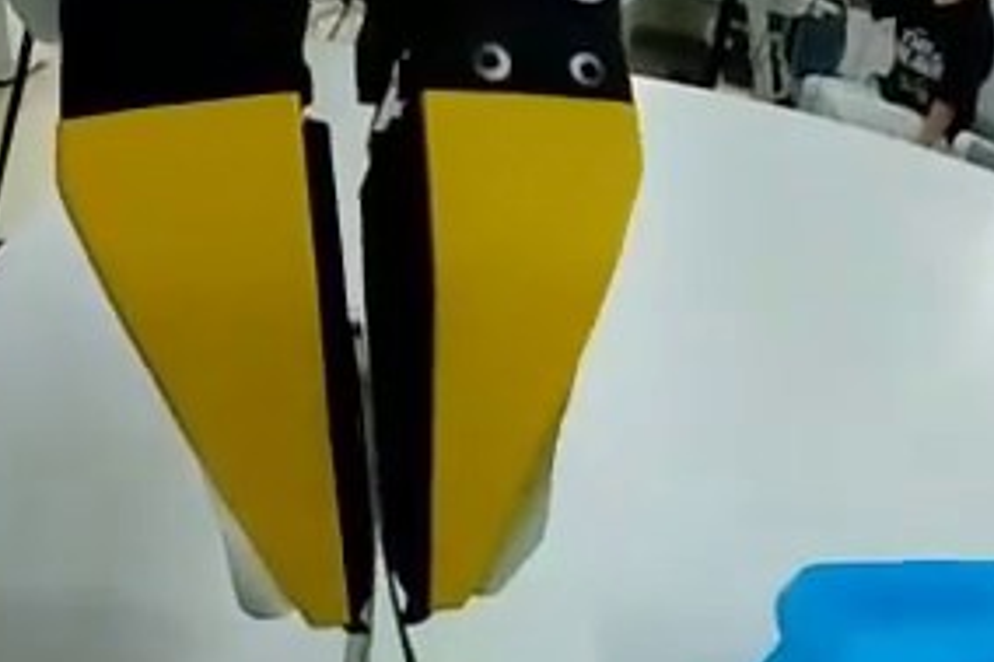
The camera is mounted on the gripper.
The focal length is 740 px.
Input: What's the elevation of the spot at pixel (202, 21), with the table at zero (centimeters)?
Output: 14.4
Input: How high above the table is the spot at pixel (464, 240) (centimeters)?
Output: 12.8
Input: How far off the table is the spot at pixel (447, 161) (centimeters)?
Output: 13.4
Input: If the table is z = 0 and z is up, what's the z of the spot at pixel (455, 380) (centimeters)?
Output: 11.8
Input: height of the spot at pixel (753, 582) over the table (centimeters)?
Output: 0.0
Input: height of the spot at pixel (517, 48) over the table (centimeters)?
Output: 14.3
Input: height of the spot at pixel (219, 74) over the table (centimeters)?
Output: 14.1
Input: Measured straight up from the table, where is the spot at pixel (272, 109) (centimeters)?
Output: 13.8
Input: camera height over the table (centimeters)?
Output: 15.9
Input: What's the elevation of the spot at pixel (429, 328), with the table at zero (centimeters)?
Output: 12.2
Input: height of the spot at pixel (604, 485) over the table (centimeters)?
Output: 0.0
